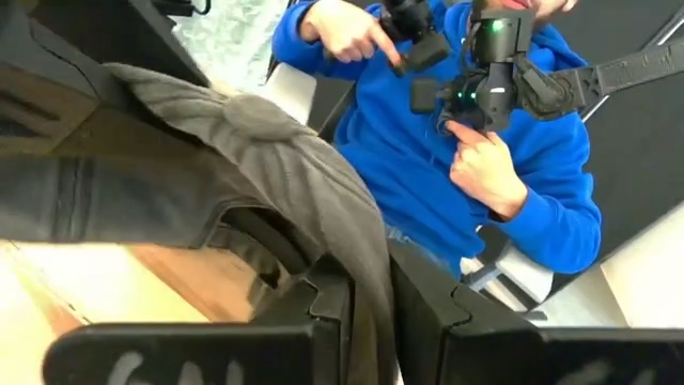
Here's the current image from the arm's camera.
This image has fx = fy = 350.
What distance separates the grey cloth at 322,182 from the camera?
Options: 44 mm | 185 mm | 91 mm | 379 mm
91 mm
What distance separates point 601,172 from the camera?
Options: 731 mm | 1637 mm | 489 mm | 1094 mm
1637 mm
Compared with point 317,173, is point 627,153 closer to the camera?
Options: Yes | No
No
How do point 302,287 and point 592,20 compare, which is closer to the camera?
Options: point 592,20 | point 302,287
point 302,287
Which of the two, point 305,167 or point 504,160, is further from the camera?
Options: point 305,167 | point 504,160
point 504,160
